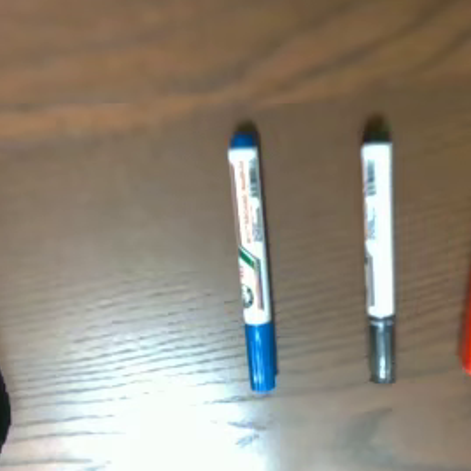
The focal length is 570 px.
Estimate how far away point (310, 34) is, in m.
0.310
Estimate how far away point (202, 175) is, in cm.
31.4
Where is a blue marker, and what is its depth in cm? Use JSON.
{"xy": [242, 144], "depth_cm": 30.2}
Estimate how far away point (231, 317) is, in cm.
31.9
